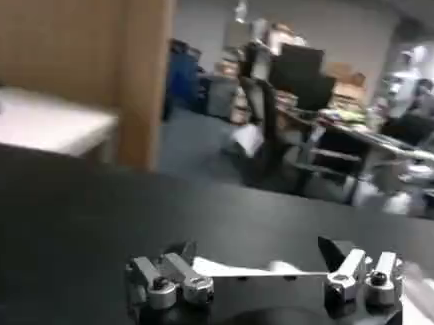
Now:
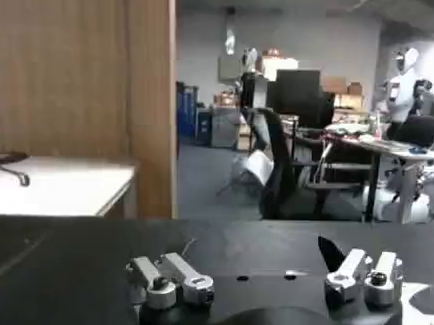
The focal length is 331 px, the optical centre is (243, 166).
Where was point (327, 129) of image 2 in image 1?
[321, 112]
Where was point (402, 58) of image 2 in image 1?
[409, 55]
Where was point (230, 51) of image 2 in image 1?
[239, 19]
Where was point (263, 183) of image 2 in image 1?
[249, 155]
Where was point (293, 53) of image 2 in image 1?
[302, 31]
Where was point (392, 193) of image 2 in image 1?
[374, 187]
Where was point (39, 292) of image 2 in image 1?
out of view
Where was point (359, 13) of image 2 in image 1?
[376, 2]
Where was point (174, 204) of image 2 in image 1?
[152, 160]
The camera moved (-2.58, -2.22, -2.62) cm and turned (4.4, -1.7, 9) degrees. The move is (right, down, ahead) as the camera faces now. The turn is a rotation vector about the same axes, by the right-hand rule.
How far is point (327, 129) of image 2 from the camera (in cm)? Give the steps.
In image 1: (321, 112)
Lens distortion: small
Without the rotation = (321, 112) rotated by (-4.4, 1.7, -9) degrees = (323, 125)
Shift in x = 323 - 327 = -4 px, too small to triangulate
Estimated depth ≈ 239.2 cm
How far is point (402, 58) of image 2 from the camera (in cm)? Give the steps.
In image 1: (409, 55)
Lens distortion: small
Without the rotation = (409, 55) rotated by (-4.4, 1.7, -9) degrees = (400, 56)
Shift in x = 400 - 402 = -2 px, too small to triangulate
Estimated depth ≈ 283.6 cm
